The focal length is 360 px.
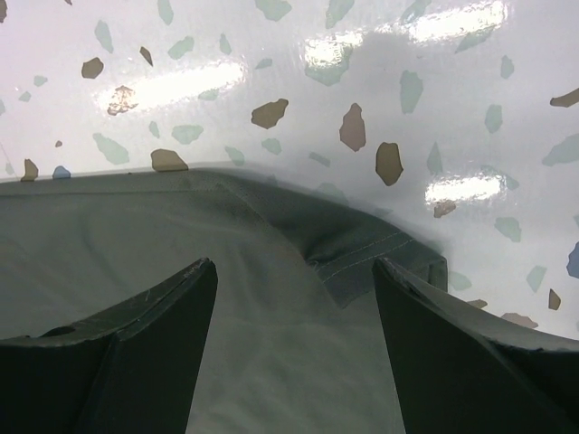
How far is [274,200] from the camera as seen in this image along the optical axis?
181 millimetres

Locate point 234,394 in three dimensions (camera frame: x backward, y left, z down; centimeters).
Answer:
(-24.4, 4.3, 11.9)

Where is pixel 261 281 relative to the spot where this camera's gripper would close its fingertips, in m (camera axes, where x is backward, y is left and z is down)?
(-0.056, 0.019, 0.016)

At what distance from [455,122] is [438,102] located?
1.2 cm

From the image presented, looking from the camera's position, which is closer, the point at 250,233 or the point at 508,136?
the point at 508,136

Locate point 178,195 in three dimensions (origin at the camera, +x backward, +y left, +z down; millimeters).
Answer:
(-193, 64, -15)

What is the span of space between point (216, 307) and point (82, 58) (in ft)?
0.497

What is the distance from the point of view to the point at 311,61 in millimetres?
155

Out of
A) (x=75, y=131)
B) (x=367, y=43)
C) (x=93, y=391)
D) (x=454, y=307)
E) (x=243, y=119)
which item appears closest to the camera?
(x=93, y=391)

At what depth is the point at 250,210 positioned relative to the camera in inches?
7.42

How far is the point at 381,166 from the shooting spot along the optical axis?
167mm

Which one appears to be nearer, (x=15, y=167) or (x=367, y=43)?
(x=367, y=43)

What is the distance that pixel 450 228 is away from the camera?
0.565ft

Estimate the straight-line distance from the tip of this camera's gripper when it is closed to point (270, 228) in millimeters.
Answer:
46

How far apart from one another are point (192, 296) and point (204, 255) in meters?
0.093

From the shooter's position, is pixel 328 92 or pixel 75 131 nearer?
pixel 328 92

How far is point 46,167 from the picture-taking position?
0.203 metres

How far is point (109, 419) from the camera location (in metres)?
0.069

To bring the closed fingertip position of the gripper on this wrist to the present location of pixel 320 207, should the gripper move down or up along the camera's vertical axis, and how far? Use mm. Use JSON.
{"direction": "up", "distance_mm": 25}

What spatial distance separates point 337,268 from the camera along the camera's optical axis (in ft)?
0.602

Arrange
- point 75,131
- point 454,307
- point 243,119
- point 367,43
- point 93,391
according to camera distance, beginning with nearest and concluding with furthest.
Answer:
point 93,391 → point 454,307 → point 367,43 → point 243,119 → point 75,131

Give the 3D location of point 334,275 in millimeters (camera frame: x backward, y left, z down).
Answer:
(-186, -19, 27)

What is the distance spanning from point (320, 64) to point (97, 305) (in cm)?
20.6

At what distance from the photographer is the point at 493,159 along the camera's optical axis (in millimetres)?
156

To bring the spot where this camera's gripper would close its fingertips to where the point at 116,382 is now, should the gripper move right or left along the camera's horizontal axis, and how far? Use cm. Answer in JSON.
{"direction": "left", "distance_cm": 3.3}

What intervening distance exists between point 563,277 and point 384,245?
8.8 cm

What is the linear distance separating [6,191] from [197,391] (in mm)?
177
